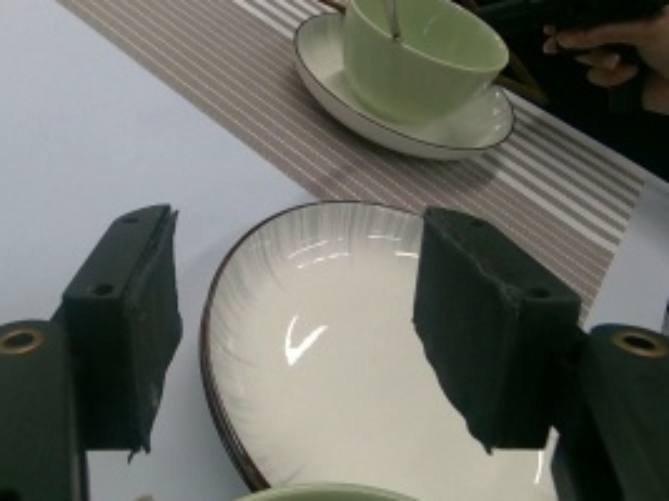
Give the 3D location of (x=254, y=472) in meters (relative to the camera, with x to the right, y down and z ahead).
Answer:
(-0.026, 0.070, 0.169)

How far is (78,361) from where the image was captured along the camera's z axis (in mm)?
74

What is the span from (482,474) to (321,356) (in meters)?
0.082

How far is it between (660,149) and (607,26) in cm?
19.7

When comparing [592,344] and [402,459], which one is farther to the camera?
[402,459]

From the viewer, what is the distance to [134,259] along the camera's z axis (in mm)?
83

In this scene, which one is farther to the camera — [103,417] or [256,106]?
[256,106]

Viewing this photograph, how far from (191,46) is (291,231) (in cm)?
22.8

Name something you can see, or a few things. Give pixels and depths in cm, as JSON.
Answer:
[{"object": "white plate", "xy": [334, 359], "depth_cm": 24.8}]

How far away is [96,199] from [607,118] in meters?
0.508

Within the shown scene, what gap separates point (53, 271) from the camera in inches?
9.20

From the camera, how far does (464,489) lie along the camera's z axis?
226mm

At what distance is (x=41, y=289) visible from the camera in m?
0.225

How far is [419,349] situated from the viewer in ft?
0.896

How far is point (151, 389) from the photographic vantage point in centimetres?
8.4

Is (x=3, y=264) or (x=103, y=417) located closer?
(x=103, y=417)

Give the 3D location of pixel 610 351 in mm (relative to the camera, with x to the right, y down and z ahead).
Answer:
(34, 13, 73)

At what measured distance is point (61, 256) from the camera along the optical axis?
241 millimetres
